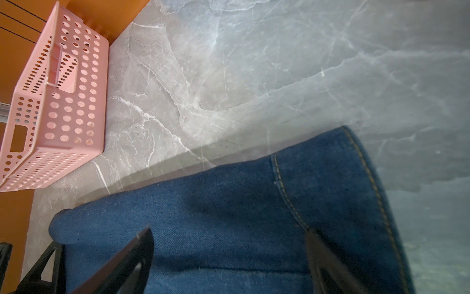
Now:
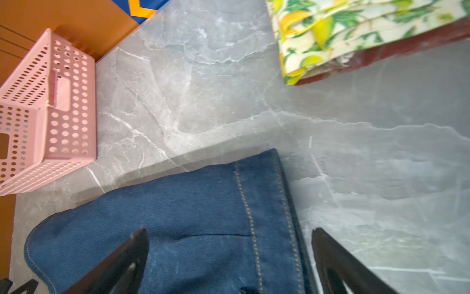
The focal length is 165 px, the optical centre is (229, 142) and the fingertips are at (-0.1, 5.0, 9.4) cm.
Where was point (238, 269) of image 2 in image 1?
out of view
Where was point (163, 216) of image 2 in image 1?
[162, 234]
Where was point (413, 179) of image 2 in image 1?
out of view
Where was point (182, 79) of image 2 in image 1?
[205, 39]
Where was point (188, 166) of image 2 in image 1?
[212, 157]
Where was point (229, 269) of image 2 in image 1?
out of view
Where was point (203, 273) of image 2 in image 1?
out of view
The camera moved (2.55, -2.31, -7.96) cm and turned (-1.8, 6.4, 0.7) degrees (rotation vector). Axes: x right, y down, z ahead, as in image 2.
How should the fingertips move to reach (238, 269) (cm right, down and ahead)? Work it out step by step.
In image 1: out of view, so can't triangulate
Depth ≈ 16.1 cm
Right of the camera ≈ 0.9 cm
Down from the camera ≈ 11.6 cm
Offset = (right, down, depth) - fingertips = (0.9, 11.6, 16.1) - (-0.1, 5.0, 9.4) = (1.0, 6.6, 6.7) cm
Would the fingertips close on that exact spot? no
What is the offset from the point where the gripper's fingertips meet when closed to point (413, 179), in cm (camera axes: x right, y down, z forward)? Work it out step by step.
In image 1: out of view, so can't triangulate
Depth ≈ 13.6 cm
Right of the camera ≈ 15.2 cm
Down from the camera ≈ 2.9 cm
Offset = (right, down, depth) - fingertips = (15.2, 2.9, 13.6) - (-0.1, 5.0, 9.4) = (15.3, -2.1, 4.2) cm
Would the fingertips close on that exact spot? no
